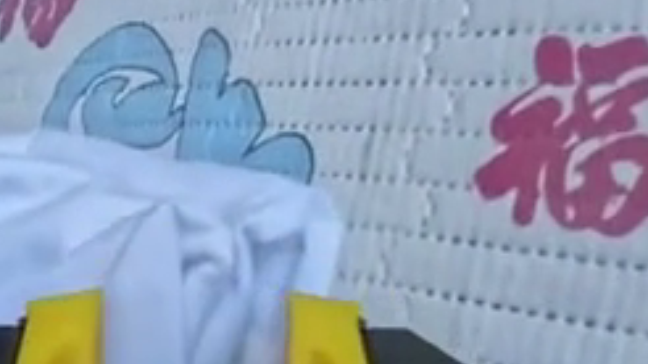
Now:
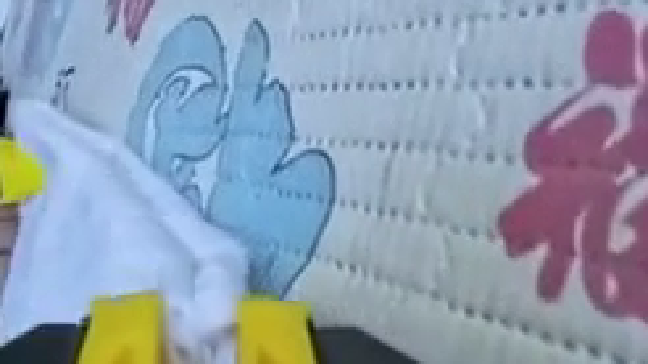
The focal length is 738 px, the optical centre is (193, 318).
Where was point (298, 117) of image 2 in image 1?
[269, 108]
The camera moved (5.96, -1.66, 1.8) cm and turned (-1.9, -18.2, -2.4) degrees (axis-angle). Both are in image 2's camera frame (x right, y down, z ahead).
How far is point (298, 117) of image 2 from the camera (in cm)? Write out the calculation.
In image 1: (269, 108)
Lens distortion: small
Corrected for the turn = (269, 108) rotated by (1.9, 18.2, 2.4) degrees = (536, 69)
Shift in x = 536 − 298 = 238 px
Pixels from centre = 536 − 193 = 343 px
Depth = (focal length × move right − pixels from centre × move ahead) ÷ shift = (738 × 5.96 − 343 × 1.8) ÷ 238 = (4398.48 − 617.4) ÷ 238 = 3781.08 ÷ 238 = 15.9 cm
